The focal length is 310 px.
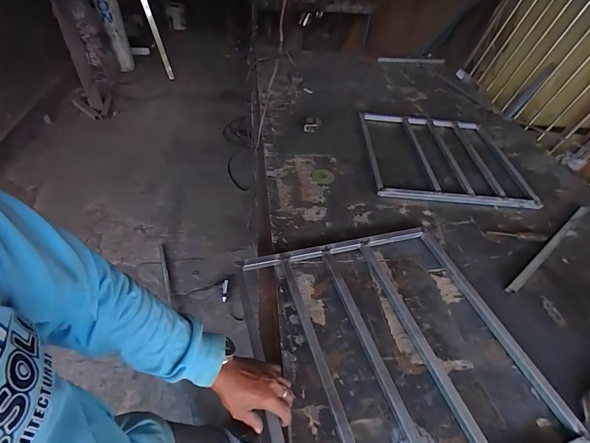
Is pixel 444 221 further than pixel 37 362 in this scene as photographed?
Yes

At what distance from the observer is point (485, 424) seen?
570mm

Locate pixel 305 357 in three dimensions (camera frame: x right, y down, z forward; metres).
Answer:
(0.022, 0.278, 0.630)

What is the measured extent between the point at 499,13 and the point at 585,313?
193.4 centimetres

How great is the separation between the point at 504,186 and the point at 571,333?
20.39 inches

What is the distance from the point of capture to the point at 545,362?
0.687 meters

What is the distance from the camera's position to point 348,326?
685mm

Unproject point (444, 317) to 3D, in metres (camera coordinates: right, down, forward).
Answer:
(0.349, 0.225, 0.723)

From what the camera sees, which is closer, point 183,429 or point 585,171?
point 183,429

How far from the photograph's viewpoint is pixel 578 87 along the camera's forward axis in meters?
1.456

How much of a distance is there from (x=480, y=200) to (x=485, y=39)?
61.95 inches

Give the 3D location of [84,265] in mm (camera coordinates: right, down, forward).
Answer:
(-231, 48, 339)

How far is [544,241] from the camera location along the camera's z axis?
2.959ft

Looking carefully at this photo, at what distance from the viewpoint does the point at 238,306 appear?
4.893 feet

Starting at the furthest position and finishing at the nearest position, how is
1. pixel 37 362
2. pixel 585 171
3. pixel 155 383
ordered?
pixel 585 171, pixel 155 383, pixel 37 362

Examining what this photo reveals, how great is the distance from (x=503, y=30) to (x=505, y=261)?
1751 millimetres

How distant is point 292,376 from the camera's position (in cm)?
60.4

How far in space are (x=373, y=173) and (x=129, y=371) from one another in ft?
4.113

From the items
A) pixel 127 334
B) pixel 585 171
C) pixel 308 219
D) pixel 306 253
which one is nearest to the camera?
pixel 127 334

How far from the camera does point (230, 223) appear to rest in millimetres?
1939

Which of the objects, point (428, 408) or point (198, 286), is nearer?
point (428, 408)

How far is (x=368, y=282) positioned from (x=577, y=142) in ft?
4.553

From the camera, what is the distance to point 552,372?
0.673m
